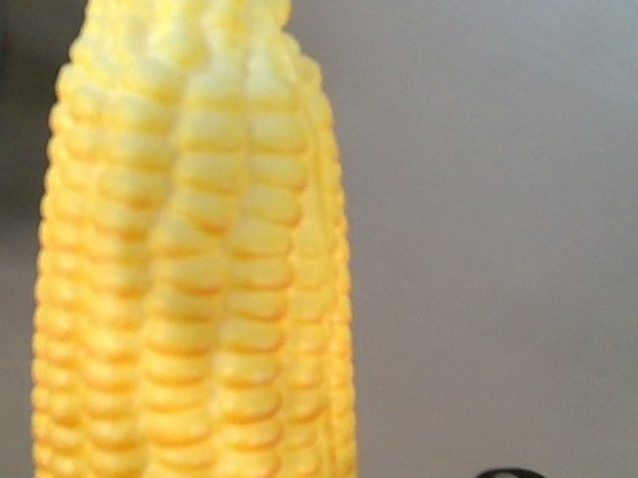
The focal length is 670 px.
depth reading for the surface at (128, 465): 0.095 m
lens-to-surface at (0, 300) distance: 0.477 m
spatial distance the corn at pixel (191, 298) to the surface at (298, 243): 0.017 m
